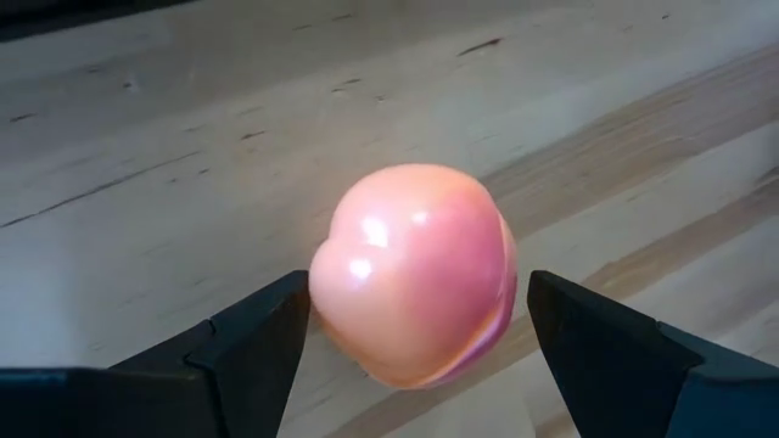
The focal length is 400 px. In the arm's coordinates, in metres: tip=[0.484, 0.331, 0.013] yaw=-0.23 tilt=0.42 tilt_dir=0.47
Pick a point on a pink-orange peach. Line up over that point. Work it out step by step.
Pink-orange peach: pixel (412, 263)
Where the gripper would land: (429, 291)
Error right in the picture ≈ -0.011 m
Error up in the picture ≈ 0.011 m
Picture right, in the arm's axes = (cos(yaw), sin(yaw)) = (cos(-0.23), sin(-0.23)) = (0.974, -0.228)
Picture up, in the arm's axes = (-sin(yaw), cos(yaw)) = (0.228, 0.974)
Move = error right × picture right + error up × picture up = -0.011 × (0.974, -0.228) + 0.011 × (0.228, 0.974) = (-0.008, 0.013) m
New position = tip + move = (0.484, 0.331) + (-0.008, 0.013) = (0.476, 0.344) m
Distance to move = √((-0.008)² + 0.013²) = 0.015 m
Lined up before moving (within 0.02 m)? 0.015 < 0.02, so yes
